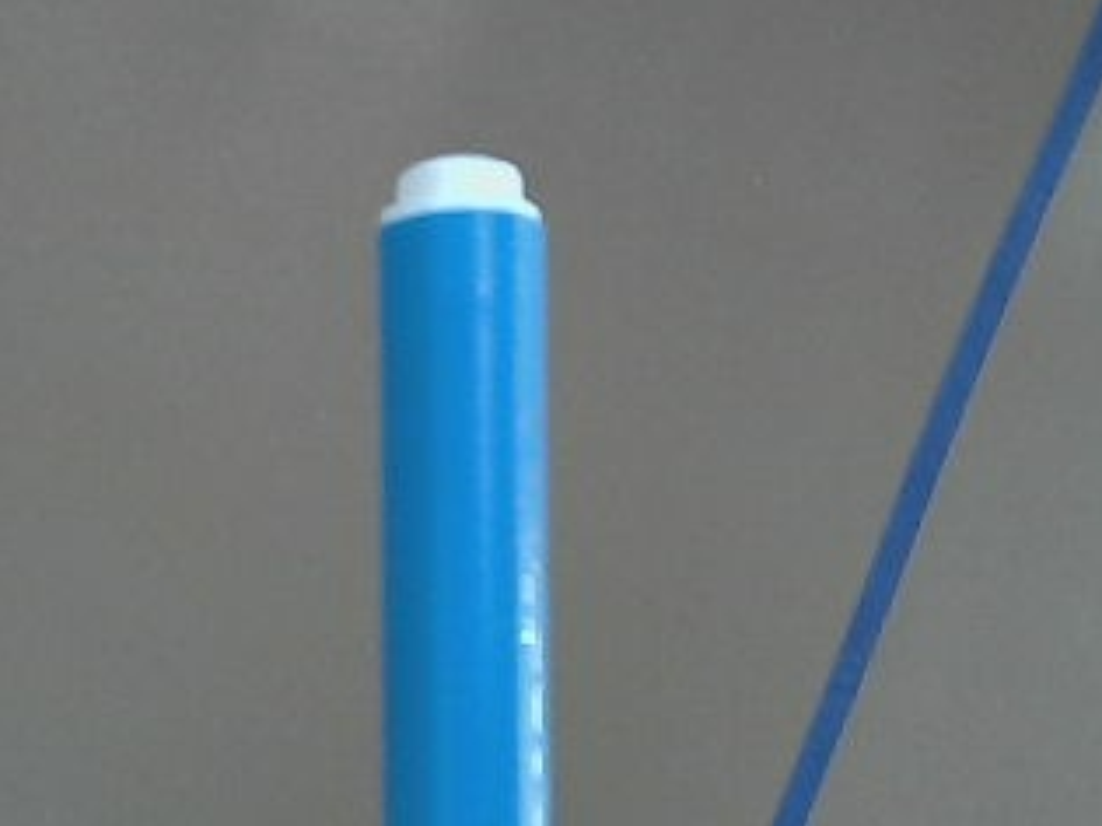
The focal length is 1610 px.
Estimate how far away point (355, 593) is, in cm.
40.0
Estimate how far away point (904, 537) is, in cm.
43.6
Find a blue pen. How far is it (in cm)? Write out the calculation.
Location: (460, 229)
Edge pixels: (388, 716), (548, 715)
Apparent size = sqrt((548 - 388)**2 + (716 - 715)**2) = 160 px
True size ~ 1.4 cm
Depth = focal length * true size / apparent size = 1610 * 1.4 / 160 = 14.1 cm
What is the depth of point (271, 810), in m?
0.403
